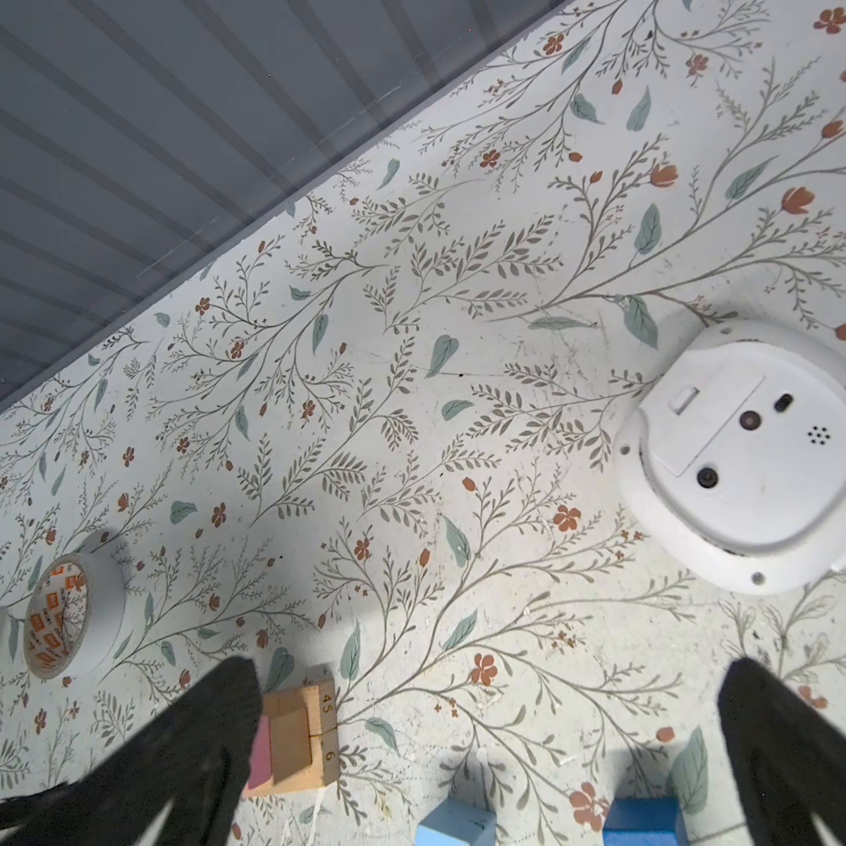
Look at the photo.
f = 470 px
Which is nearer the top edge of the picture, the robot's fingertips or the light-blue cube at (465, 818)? The robot's fingertips are closer to the top edge than the light-blue cube at (465, 818).
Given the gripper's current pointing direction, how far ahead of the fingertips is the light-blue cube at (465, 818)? That'd be 6.4 centimetres.
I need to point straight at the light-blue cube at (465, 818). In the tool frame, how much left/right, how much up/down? Go 1.1 centimetres to the left and 18.7 centimetres down.
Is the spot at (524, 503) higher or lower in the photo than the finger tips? In the photo, the spot at (524, 503) appears higher than the finger tips.
